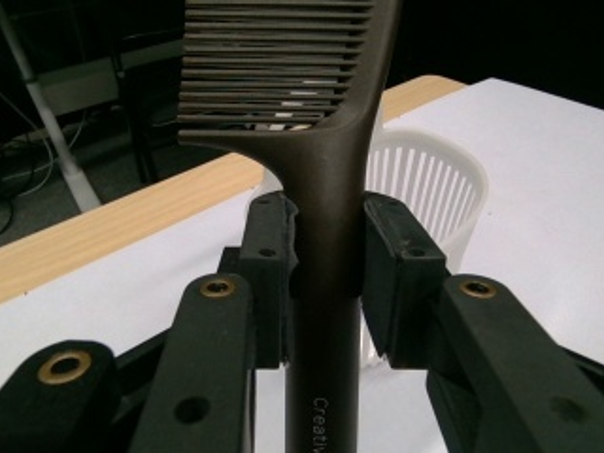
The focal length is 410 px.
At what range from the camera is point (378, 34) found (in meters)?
0.097

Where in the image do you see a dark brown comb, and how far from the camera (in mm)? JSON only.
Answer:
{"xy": [325, 234], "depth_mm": 98}

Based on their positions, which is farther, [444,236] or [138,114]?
[138,114]

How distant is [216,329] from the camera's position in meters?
0.063

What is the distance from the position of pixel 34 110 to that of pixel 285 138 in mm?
1810

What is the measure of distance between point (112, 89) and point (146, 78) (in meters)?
0.386

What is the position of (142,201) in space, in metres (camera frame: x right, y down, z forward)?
(-0.161, -0.026, 0.410)

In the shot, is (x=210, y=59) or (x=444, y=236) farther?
(x=444, y=236)

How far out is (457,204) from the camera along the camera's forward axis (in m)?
0.253

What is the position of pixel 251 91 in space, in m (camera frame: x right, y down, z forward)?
(-0.012, -0.032, 0.098)

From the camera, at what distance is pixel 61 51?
1.553 meters

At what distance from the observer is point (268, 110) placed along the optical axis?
0.098 m

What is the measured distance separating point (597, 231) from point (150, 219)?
0.385m

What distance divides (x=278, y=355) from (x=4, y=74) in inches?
69.04

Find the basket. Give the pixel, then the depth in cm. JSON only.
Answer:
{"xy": [435, 189], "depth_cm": 27.0}

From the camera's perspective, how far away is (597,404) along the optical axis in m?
0.049

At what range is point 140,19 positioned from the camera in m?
0.899

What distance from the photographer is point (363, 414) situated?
0.732 feet

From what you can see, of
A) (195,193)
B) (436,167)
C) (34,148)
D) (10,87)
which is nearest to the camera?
(436,167)
